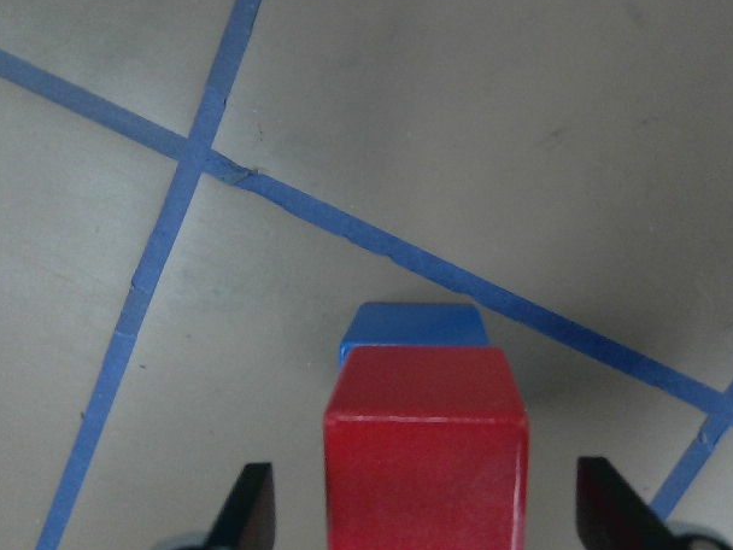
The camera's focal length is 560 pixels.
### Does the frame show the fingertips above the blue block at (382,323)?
No.

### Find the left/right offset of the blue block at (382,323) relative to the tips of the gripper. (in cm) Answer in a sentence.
The side offset from the fingertips to the blue block at (382,323) works out to 1.1 cm to the left.

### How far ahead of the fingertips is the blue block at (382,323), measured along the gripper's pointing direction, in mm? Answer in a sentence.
To be level with the blue block at (382,323), the gripper must still advance 43 mm.

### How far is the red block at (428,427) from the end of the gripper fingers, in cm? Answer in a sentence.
The distance from the fingertips to the red block at (428,427) is 3.7 cm.

